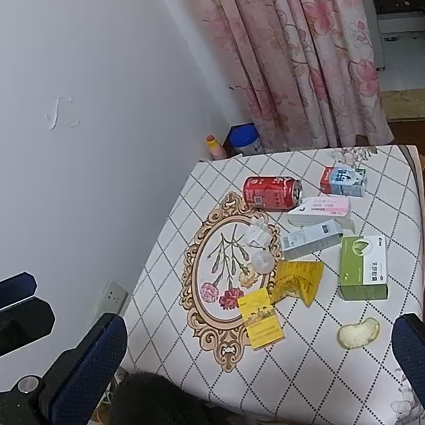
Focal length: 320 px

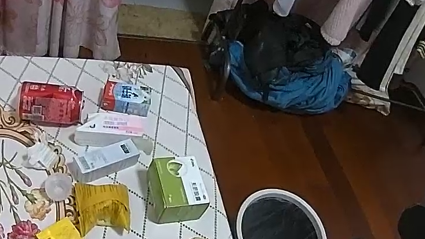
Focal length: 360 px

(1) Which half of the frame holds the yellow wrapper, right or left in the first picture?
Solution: right
